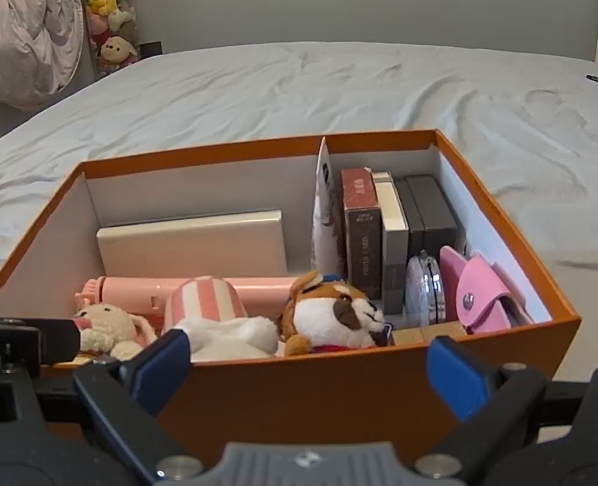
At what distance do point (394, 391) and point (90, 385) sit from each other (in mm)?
116

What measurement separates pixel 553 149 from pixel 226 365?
23.61 inches

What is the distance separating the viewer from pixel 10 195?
0.537 m

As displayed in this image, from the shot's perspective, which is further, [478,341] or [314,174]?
[314,174]

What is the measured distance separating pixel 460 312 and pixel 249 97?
2.223ft

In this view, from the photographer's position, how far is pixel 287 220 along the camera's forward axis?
0.372 meters

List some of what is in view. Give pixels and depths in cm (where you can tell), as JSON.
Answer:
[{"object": "pink snap pouch", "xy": [482, 297], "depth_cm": 21.3}, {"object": "orange cardboard box", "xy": [376, 388], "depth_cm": 15.8}, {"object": "clear round case", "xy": [426, 288]}, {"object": "cream flat case", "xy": [194, 241], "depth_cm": 34.1}, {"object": "bed", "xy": [435, 100], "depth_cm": 73.4}]

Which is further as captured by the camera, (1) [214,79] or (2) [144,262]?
(1) [214,79]

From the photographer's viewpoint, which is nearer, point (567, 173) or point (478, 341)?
point (478, 341)

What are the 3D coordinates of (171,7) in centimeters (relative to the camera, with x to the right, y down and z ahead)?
(-73.4, -132.7, 214.6)

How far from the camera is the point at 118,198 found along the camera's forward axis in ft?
1.131

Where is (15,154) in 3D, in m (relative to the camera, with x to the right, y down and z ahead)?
(-0.534, -0.162, 0.682)

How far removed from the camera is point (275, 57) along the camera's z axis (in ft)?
3.587

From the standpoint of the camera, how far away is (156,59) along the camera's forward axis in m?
1.295

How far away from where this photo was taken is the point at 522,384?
78 millimetres

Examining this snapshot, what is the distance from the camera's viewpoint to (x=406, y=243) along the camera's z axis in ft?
0.863

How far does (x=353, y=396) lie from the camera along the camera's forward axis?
0.160 meters

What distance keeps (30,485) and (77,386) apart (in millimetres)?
32
